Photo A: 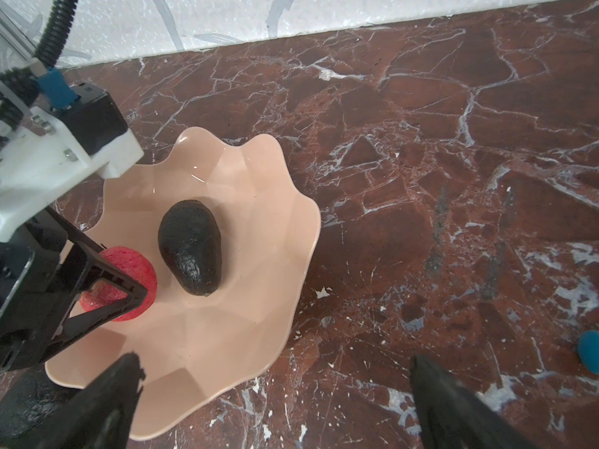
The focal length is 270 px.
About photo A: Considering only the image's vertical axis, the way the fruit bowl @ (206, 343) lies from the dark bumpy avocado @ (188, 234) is down.
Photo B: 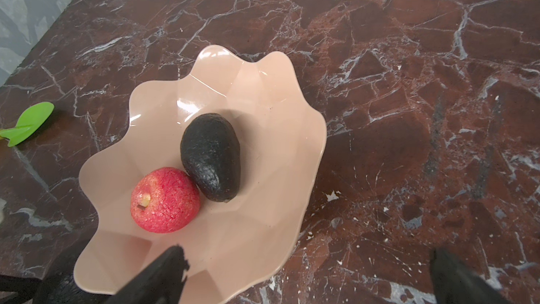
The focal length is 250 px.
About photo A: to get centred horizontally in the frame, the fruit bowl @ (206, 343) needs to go right.
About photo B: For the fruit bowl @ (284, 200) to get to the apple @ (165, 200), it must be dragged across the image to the left.
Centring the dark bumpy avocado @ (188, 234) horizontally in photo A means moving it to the right.
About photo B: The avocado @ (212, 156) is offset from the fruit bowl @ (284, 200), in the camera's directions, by 7.1 centimeters to the left, 3.7 centimeters up and 0.9 centimeters forward.
